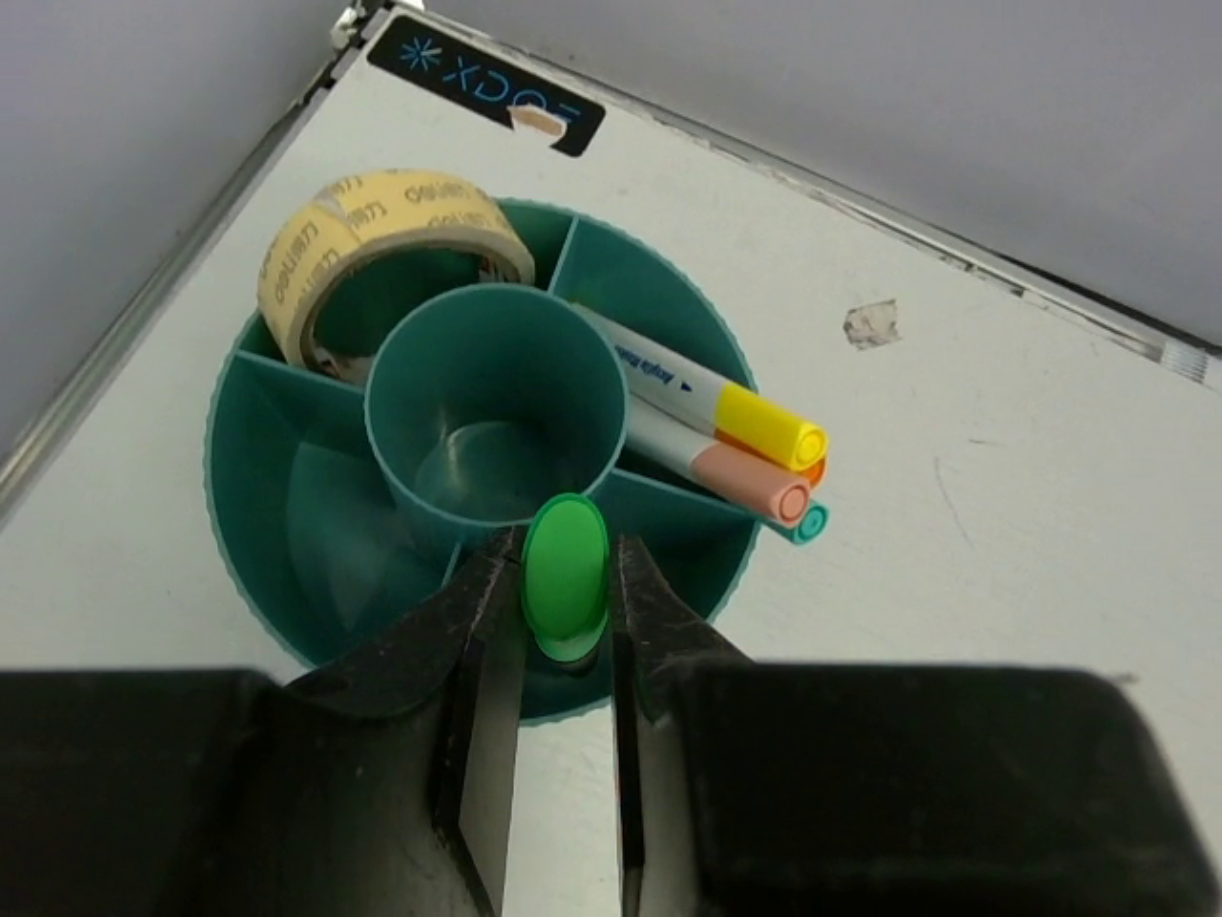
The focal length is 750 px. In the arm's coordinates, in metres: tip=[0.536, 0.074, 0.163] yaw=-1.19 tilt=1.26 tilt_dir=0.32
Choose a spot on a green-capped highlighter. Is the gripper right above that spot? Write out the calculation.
Green-capped highlighter: at (566, 554)
Spot straight below the gripper: (569, 549)
Offset right in the picture ≈ -0.002 m
Offset up in the picture ≈ -0.006 m
Picture right, in the arm's axes = (cos(yaw), sin(yaw)) = (cos(-1.19), sin(-1.19)) = (0.372, -0.928)
Picture up, in the arm's axes = (-sin(yaw), cos(yaw)) = (0.928, 0.372)
Move = offset right × picture right + offset up × picture up = -0.002 × (0.372, -0.928) + (-0.006) × (0.928, 0.372) = (-0.006, 0.000) m
Target = tip + move = (0.536, 0.074) + (-0.006, 0.000) = (0.530, 0.074) m
Distance to move = √((-0.006)² + 0.000²) = 0.006 m
Lined up (within 0.02 m)? 0.006 < 0.02, so yes
